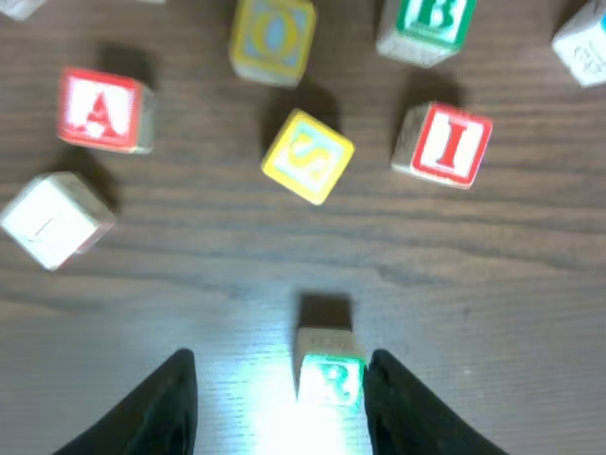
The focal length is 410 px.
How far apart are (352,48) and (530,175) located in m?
0.112

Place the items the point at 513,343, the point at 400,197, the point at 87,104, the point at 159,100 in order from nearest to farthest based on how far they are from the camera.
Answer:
the point at 87,104 < the point at 159,100 < the point at 400,197 < the point at 513,343

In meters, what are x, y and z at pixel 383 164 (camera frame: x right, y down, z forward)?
(0.040, -0.031, 0.209)

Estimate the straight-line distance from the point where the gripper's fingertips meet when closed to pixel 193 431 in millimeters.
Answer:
23

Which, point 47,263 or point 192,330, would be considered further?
point 192,330

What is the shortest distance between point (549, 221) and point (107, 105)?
0.734 ft

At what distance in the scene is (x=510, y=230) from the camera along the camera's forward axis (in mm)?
222

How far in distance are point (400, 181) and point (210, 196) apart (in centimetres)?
9.6

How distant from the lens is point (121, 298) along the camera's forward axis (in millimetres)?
207

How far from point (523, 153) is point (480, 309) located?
85 millimetres

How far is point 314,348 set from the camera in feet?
0.654

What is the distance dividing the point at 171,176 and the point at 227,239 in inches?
1.66

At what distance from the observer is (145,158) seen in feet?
0.644

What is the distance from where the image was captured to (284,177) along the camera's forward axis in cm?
17.4

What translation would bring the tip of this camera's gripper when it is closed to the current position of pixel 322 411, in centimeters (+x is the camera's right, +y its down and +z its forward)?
(1.7, 6.9, 13.4)

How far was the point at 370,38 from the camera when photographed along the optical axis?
7.80 inches

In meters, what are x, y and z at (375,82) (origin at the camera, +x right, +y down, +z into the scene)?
(0.035, -0.070, 0.202)

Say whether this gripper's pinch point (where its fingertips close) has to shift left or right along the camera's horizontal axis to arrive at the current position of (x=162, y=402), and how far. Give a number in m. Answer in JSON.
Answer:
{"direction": "left", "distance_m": 0.018}

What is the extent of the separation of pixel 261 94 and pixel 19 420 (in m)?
0.216

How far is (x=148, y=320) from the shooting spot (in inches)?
8.27

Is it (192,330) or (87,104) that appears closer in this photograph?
(87,104)

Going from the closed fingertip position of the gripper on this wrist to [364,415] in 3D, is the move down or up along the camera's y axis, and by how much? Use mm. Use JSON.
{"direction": "down", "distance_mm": 72}

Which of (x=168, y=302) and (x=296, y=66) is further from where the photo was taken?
(x=168, y=302)

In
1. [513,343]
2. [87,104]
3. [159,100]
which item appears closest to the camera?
[87,104]

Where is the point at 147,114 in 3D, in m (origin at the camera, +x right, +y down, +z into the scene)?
(-0.070, -0.051, 0.179)

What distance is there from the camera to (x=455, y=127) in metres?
0.179

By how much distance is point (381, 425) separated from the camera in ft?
0.241
